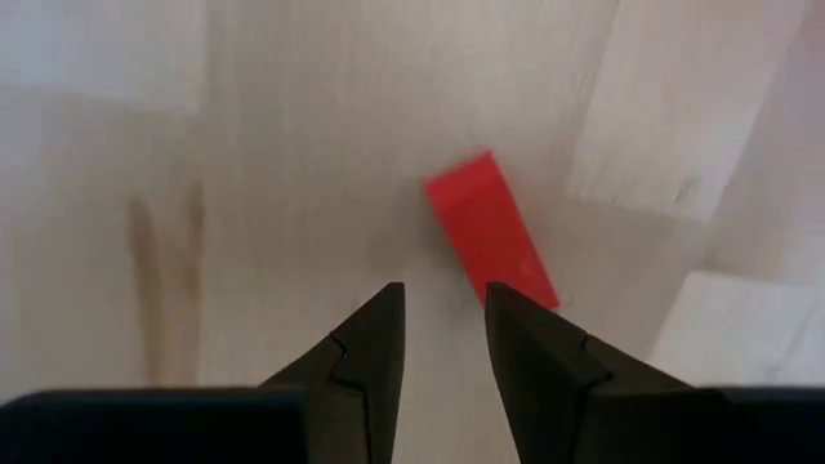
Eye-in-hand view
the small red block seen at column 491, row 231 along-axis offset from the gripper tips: 0.6 centimetres
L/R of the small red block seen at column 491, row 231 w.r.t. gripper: Right
